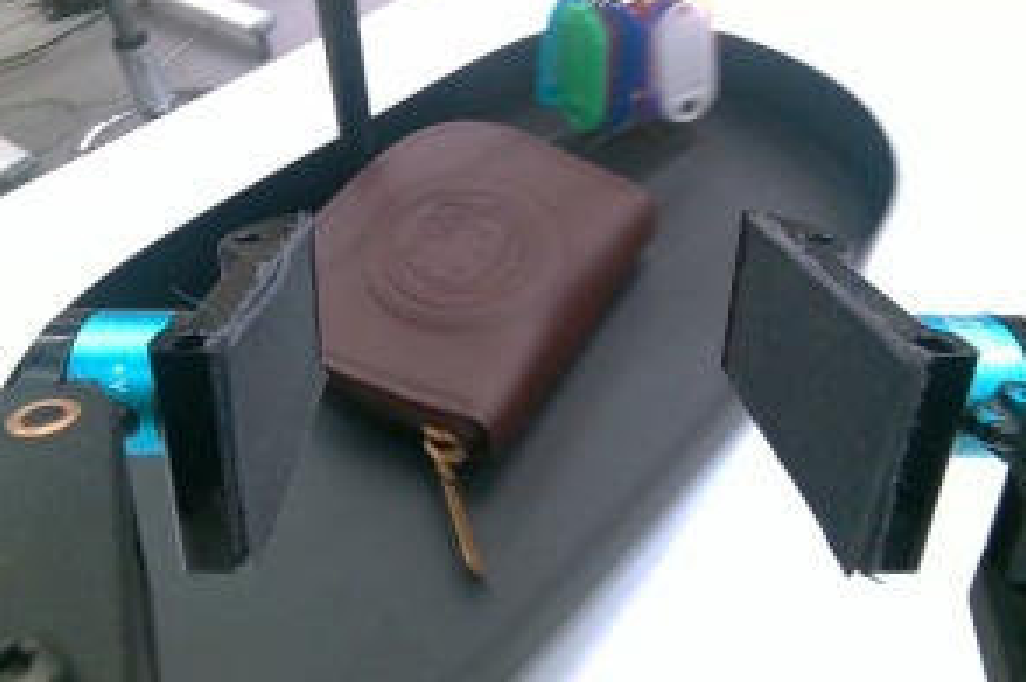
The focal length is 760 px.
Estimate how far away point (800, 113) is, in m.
0.279
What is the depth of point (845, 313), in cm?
8.2
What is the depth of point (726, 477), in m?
0.198
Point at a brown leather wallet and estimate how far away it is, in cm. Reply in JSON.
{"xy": [488, 271], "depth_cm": 21.5}
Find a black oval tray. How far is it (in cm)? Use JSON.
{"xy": [821, 106], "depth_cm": 27.2}
